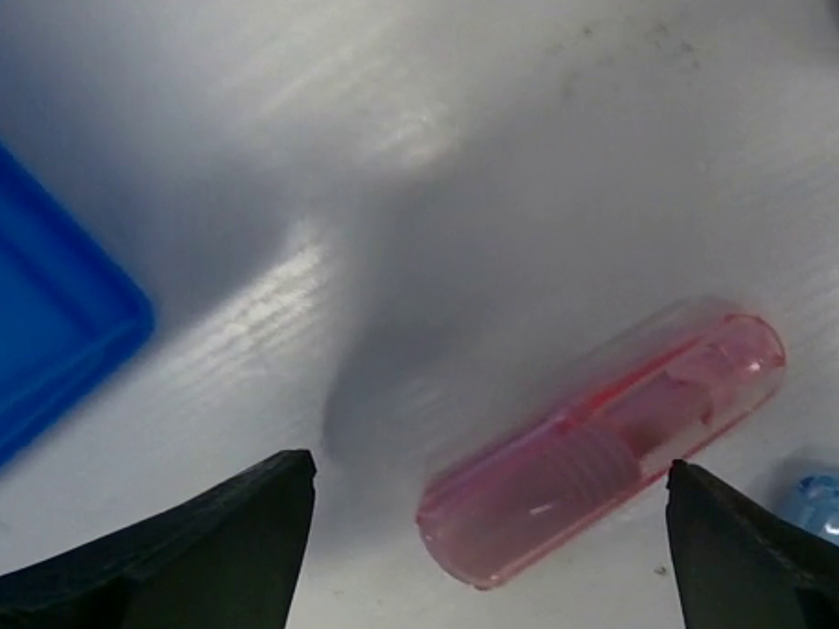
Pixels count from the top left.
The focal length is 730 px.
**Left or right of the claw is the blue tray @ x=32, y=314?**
Left.

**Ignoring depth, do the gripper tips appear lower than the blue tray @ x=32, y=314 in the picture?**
Yes.

